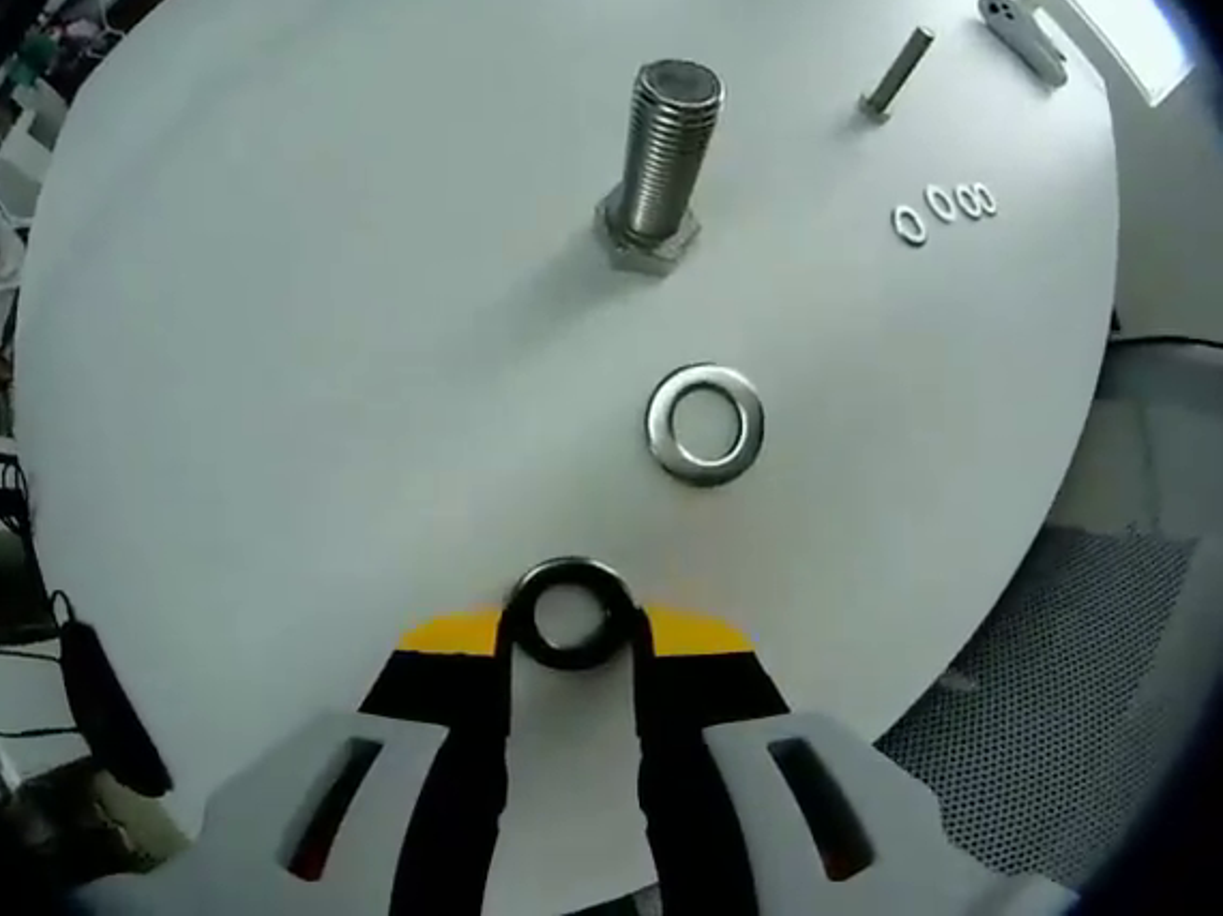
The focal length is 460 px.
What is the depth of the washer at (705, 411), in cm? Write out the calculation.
Real size ≈ 3.7 cm
Edges: (705, 363), (705, 485)
Size in the image = 485 − 363 = 122 px
Distance from the camera = focal length × real size ÷ size in the image = 460 × 3.7 ÷ 122 = 14.0 cm
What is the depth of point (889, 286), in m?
0.136
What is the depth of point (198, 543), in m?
0.131
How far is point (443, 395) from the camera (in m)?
0.136
